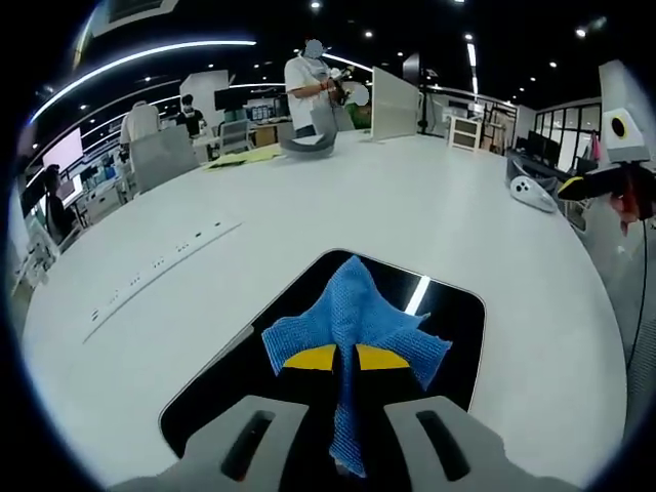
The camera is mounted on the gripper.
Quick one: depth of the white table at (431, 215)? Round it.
Approximately 11 in.
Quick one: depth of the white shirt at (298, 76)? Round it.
Approximately 41 in.
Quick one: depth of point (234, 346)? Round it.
Approximately 5 in.
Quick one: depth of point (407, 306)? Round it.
Approximately 6 in.
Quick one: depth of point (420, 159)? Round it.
Approximately 24 in.
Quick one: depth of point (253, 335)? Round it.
Approximately 5 in.
